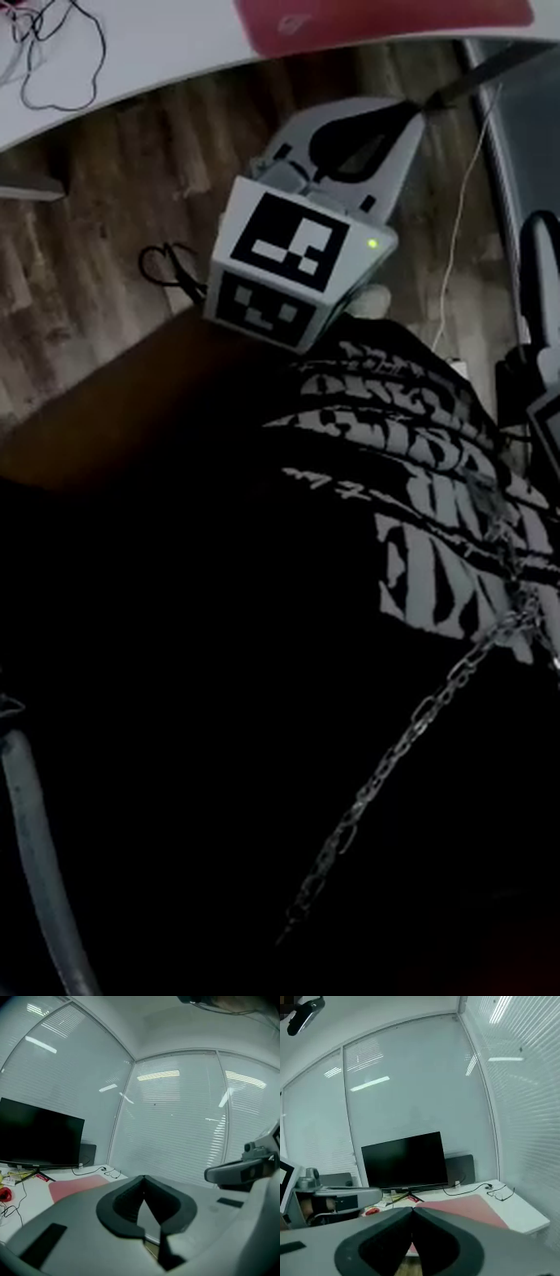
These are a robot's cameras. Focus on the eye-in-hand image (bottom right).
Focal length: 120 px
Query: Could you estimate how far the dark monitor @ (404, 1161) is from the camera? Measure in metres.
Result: 0.841
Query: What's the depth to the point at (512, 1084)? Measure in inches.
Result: 24.6
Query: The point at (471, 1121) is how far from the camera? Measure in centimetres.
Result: 95.8
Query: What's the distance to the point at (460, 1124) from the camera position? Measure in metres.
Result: 0.969
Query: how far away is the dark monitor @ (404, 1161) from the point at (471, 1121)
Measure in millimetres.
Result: 617
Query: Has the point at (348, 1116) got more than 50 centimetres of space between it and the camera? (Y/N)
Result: Y
